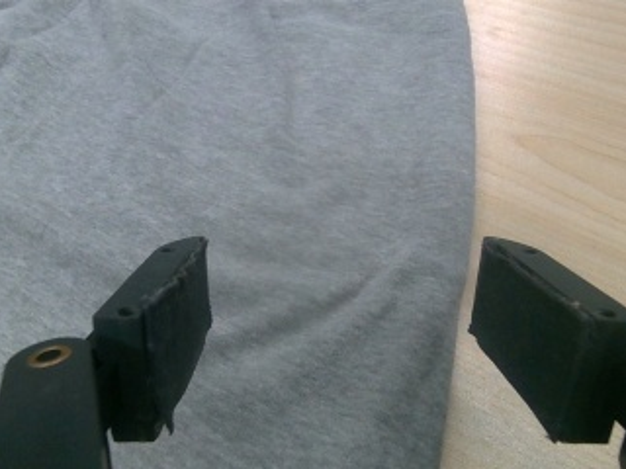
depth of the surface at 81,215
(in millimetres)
Approximately 158 millimetres.
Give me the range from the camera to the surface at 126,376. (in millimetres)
Approximately 67 millimetres.
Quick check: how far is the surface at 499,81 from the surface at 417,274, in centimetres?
Approximately 11 centimetres.
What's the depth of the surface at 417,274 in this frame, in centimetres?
Approximately 14 centimetres.
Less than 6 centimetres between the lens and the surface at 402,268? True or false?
False.
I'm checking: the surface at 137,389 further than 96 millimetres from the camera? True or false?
False.
